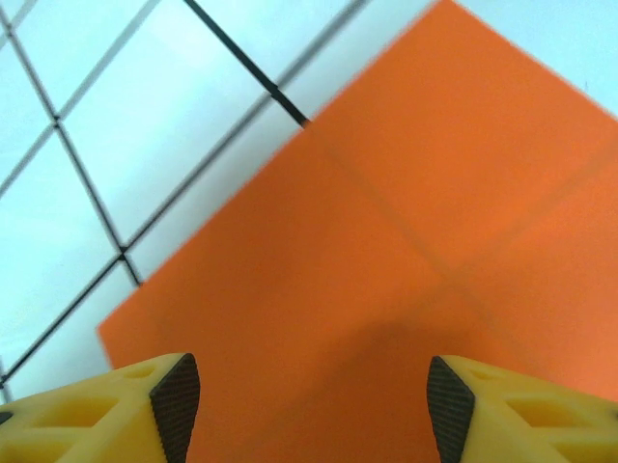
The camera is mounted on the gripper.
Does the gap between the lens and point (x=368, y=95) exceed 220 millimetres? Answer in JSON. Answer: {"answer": false}
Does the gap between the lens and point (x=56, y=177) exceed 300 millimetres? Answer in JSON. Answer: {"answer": false}
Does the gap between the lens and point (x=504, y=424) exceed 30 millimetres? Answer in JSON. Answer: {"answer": true}
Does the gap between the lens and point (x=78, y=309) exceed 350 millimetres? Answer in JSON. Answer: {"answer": false}
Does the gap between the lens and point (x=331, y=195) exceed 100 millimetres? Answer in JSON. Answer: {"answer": true}
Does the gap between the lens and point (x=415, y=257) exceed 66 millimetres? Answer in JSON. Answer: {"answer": true}
